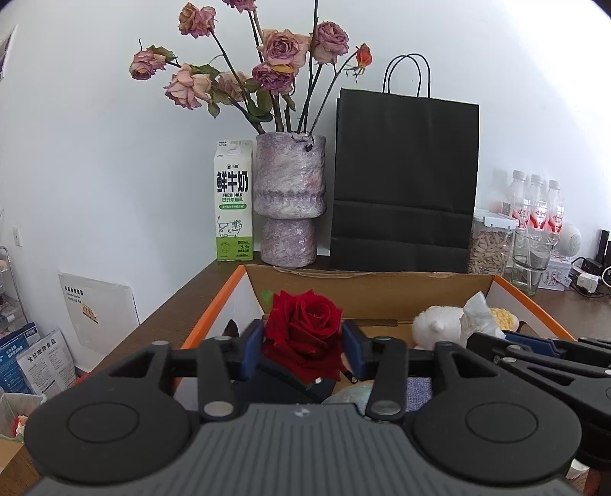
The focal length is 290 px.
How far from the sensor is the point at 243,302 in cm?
29.2

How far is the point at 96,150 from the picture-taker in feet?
2.023

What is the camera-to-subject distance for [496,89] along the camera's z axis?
43.9cm

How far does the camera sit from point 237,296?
28.1 centimetres

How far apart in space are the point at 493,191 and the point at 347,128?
1.186ft

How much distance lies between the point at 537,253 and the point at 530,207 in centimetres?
12.0

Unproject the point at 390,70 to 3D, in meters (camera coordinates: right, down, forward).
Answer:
(0.174, -0.369, 0.465)

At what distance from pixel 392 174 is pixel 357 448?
1.500ft

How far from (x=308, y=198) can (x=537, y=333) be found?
0.394 meters

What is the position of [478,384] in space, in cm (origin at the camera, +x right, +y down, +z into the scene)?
(4.8, 3.5, 6.1)

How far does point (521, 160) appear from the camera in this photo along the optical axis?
479mm

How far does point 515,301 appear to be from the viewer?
0.259 meters

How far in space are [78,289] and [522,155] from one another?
4.526ft

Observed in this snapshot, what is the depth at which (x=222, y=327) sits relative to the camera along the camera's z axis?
0.230 meters

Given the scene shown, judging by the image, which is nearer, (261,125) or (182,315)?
(182,315)

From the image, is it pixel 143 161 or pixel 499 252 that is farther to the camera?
pixel 143 161

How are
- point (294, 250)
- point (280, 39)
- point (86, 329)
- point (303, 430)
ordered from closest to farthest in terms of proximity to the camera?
point (303, 430), point (280, 39), point (294, 250), point (86, 329)

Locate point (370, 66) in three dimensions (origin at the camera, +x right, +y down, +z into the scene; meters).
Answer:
(0.136, -0.383, 0.474)

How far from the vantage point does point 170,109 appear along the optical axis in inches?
22.11

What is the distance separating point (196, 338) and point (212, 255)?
0.497m

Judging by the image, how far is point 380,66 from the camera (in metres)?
0.471

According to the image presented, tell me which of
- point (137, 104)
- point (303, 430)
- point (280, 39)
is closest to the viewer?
point (303, 430)

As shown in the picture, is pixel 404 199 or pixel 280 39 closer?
pixel 280 39
